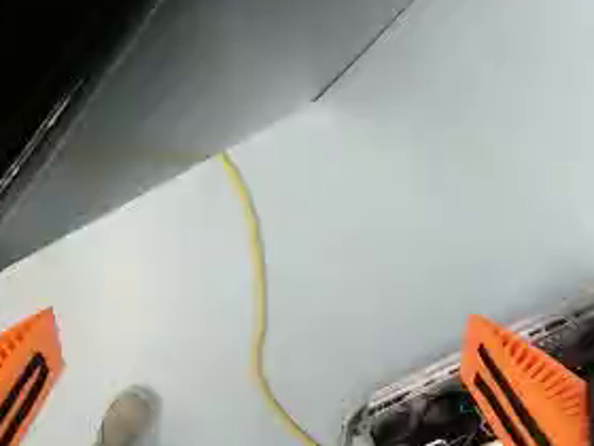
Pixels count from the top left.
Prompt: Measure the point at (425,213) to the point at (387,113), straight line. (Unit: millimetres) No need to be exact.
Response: 188 mm

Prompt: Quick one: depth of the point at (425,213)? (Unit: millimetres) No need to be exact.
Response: 912 mm

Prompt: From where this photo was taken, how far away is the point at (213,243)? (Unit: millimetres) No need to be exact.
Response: 1021 mm

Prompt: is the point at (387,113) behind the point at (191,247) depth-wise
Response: No

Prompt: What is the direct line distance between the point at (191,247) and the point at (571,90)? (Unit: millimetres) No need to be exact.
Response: 723 mm

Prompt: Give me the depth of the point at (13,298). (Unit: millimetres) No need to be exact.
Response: 1189 mm

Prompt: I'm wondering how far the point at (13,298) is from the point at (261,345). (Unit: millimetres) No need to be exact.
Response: 629 mm

